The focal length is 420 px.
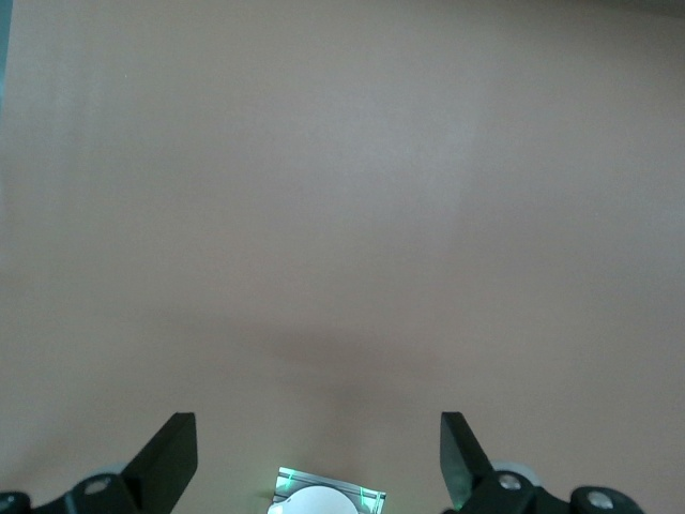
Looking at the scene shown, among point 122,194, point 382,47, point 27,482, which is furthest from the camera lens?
point 27,482

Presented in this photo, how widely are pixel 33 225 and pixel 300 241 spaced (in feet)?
1.524

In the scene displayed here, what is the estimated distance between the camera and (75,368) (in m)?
0.733

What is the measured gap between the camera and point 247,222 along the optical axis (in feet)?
2.275

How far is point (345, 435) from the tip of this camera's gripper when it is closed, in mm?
609

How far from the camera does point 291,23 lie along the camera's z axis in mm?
658

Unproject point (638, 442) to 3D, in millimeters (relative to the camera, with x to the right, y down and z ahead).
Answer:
(500, 309, 702)

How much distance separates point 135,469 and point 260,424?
66.2cm

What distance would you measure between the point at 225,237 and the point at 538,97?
556 millimetres

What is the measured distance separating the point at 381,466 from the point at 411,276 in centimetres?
34.0

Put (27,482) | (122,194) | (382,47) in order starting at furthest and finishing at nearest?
(27,482) > (122,194) > (382,47)

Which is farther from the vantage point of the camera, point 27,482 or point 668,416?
point 27,482

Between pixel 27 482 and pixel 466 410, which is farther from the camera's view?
pixel 27 482

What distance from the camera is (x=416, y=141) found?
66.8cm

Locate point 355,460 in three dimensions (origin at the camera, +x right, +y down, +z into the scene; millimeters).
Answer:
(18, 351, 728)

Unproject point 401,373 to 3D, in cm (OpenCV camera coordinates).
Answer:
(9.6, 19.0, 70.8)

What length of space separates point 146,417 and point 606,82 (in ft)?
3.128

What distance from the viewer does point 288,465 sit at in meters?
0.734

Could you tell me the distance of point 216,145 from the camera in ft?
2.239

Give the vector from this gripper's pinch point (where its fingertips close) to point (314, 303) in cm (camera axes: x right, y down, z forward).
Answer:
(-4.3, 0.8, 53.8)

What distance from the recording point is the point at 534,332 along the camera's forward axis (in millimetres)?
691

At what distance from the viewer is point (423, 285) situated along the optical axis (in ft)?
2.268

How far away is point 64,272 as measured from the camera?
716 millimetres

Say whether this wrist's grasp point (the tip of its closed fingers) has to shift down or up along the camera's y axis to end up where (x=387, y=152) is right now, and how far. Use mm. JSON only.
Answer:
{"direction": "up", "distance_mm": 239}

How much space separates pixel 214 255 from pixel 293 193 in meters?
0.171

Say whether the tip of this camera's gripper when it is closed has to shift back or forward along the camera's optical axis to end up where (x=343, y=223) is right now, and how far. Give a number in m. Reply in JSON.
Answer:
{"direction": "forward", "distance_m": 0.523}

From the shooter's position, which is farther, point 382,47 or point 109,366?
point 109,366
